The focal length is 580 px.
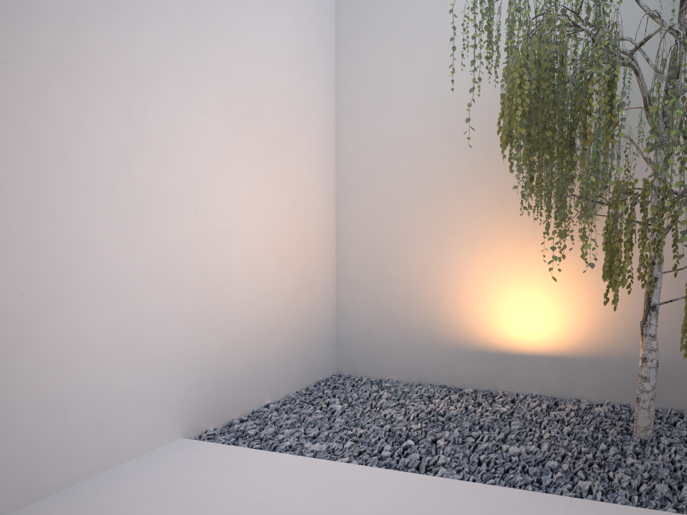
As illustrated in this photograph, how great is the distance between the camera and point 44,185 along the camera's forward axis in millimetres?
2799

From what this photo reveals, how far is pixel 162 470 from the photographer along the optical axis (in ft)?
9.85

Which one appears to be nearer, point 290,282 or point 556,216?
point 556,216

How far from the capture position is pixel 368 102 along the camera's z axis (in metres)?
4.39

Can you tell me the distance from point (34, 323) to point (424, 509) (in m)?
1.76

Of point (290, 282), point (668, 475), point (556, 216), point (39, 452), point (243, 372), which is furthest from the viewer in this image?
point (290, 282)

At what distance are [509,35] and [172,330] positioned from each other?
7.30 feet

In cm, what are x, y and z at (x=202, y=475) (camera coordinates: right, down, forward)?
(-61, 101, 290)

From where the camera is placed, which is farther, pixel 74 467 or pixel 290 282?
pixel 290 282

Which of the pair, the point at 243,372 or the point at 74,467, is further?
the point at 243,372

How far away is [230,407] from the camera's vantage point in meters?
3.72

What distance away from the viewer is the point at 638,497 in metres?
2.31

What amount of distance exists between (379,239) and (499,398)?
1.46 m

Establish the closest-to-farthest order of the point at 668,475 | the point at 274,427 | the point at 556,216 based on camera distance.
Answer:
the point at 668,475, the point at 556,216, the point at 274,427

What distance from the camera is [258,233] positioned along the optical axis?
3878 mm

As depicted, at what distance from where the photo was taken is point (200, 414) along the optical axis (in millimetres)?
3522

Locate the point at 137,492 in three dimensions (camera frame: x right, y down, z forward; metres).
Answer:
(-0.84, 1.02, 2.78)

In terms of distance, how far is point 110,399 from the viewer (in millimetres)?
3059

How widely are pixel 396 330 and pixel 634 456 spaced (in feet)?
6.72

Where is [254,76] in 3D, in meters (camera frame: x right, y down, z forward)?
(-0.51, -1.06, 3.81)

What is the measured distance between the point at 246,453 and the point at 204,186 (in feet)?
4.74

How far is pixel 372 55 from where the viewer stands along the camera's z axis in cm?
435

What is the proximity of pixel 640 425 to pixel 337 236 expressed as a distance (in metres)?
2.60
